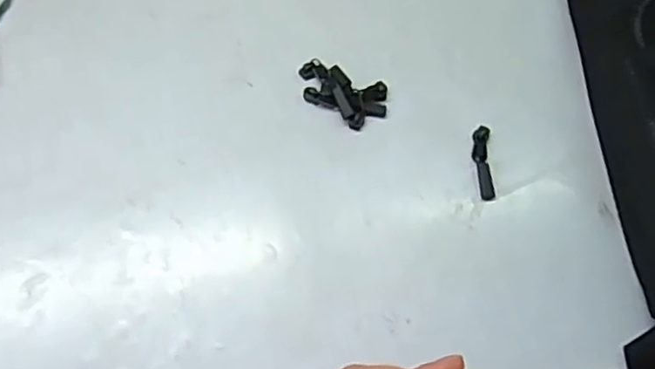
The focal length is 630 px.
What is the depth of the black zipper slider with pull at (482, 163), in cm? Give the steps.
Opposite edges: (479, 126), (485, 201)
Real size: about 5.2 cm
Size in pixels = sqrt((485 - 479)^2 + (201 - 126)^2) = 75 px
Depth = focal length * real size / size in pixels = 630 * 5.2 / 75 = 43.7 cm
